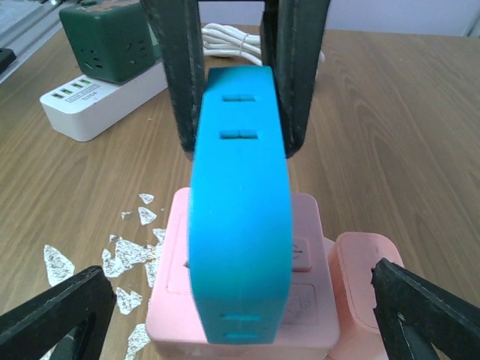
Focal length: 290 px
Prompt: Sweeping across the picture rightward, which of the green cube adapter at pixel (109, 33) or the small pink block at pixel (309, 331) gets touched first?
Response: the green cube adapter

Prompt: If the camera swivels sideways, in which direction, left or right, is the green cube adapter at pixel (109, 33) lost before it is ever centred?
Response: right

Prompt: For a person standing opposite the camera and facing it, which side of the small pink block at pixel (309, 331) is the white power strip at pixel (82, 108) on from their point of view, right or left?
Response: right

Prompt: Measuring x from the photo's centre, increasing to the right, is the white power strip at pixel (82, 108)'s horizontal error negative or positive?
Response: negative

